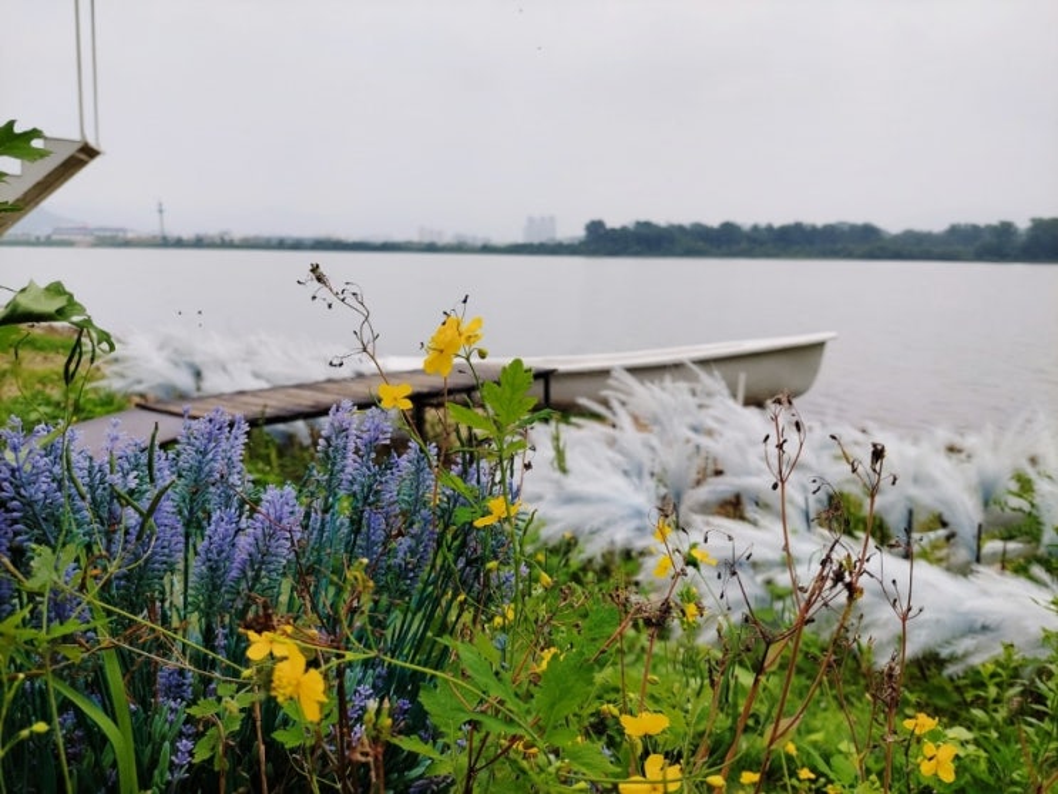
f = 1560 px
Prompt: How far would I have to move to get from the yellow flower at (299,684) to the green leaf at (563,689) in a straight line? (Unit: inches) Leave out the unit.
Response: 6.6

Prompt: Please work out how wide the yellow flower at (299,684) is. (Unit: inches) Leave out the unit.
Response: 1.6

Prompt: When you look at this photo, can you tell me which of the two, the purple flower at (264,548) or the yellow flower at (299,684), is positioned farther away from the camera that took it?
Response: purple flower

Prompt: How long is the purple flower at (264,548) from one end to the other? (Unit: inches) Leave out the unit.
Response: 3.8

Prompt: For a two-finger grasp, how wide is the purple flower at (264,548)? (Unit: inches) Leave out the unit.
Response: 1.6

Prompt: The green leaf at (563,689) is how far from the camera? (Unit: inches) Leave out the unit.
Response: 38.2

